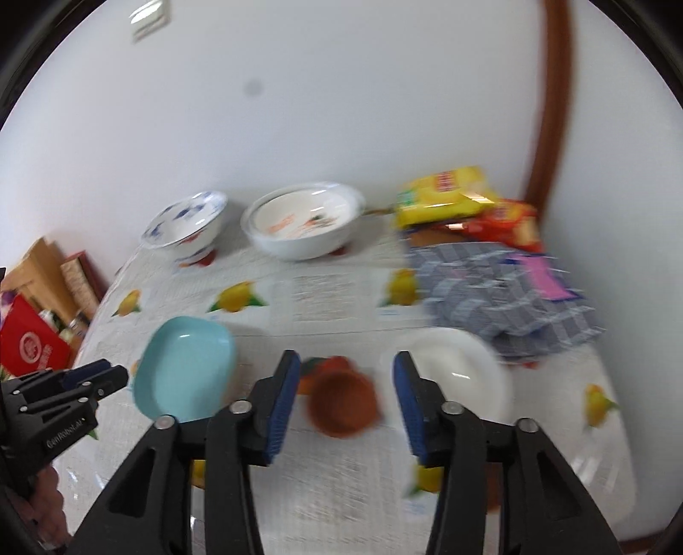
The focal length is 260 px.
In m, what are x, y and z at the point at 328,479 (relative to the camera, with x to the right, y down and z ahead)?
(-0.017, 0.179, 0.204)

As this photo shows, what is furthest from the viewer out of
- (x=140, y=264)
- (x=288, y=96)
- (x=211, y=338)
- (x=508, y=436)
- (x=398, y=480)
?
(x=140, y=264)

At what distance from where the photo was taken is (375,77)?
1.149ft

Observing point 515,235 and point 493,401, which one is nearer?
point 493,401

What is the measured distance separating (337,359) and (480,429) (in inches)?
9.51

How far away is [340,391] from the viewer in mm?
250

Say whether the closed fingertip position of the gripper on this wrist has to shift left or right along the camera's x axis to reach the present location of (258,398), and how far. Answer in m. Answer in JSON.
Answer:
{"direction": "left", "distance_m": 0.030}

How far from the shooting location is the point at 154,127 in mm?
350

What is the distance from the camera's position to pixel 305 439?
233 millimetres

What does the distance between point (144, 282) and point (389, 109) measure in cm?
57.1

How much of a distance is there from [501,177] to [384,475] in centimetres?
61.8

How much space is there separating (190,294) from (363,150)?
405 mm

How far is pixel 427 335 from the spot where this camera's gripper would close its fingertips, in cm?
14.2

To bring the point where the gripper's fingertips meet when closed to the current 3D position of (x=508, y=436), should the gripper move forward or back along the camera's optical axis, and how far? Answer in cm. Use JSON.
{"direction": "back", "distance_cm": 6.6}

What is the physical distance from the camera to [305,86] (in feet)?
1.165

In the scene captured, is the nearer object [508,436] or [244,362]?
[508,436]

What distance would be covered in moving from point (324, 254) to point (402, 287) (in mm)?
126

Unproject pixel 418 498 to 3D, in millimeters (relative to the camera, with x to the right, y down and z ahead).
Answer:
(68, 196, 184)

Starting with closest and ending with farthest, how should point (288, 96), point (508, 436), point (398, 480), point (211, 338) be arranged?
point (508, 436)
point (398, 480)
point (211, 338)
point (288, 96)

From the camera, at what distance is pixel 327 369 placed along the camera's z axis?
0.288 metres

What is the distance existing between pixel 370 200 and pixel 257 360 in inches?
15.46

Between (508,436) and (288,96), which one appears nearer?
(508,436)

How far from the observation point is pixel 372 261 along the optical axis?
1.343 feet

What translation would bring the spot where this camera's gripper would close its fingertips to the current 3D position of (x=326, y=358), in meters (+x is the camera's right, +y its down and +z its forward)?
(-0.025, 0.041, 0.169)

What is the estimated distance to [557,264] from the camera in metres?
0.336

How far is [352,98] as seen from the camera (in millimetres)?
379

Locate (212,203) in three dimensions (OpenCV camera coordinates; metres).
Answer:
(-0.271, -0.178, 0.462)
